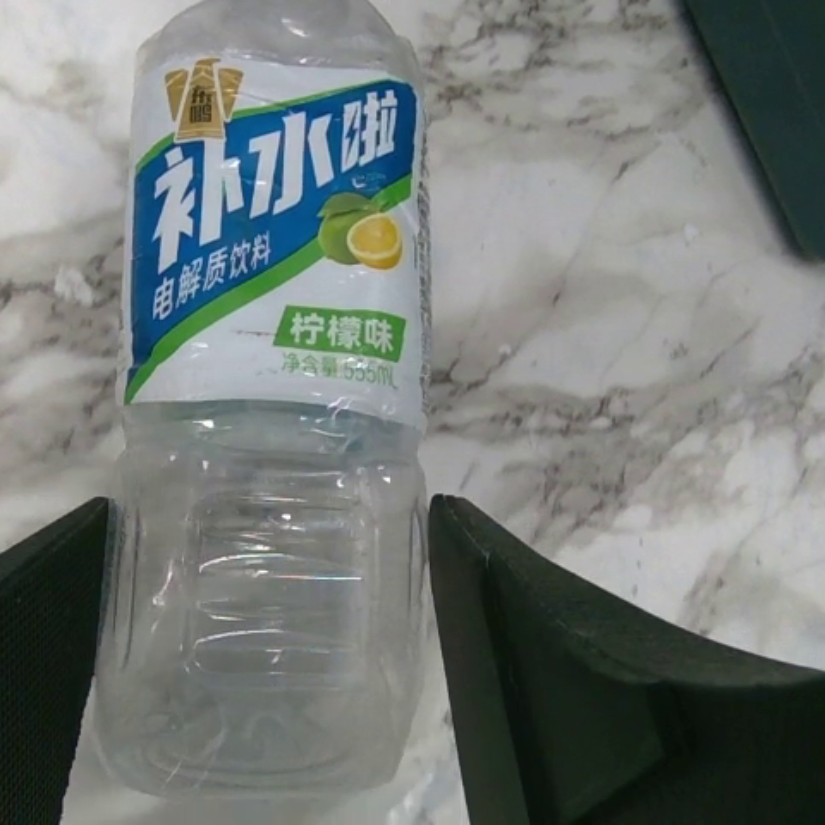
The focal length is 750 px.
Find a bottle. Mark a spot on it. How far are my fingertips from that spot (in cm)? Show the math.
Where the fingertips would meet: at (271, 514), depth ≈ 14.9 cm
Bottle: at (256, 679), depth ≈ 14.2 cm
Forward = object depth − fingertip depth = 14.2 − 14.9 = -0.7 cm
Right of the fingertips ≈ -0.2 cm
Down from the fingertips ≈ 3.1 cm
Total distance = √(forward² + right² + down²) = √((-0.7)² + (-0.2)² + 3.1²) = 3.2 cm
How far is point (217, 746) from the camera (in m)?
0.143
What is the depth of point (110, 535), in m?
0.141
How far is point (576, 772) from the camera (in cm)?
7.3
